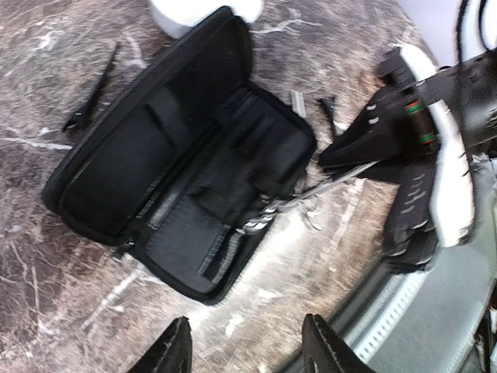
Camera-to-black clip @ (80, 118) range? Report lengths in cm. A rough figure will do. 22
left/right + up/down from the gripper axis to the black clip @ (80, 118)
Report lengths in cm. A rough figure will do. left by 16, then up by 6
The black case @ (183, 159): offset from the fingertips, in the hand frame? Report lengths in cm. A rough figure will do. left by 6, then up by 1, then forward by 17
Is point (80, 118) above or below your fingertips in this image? above
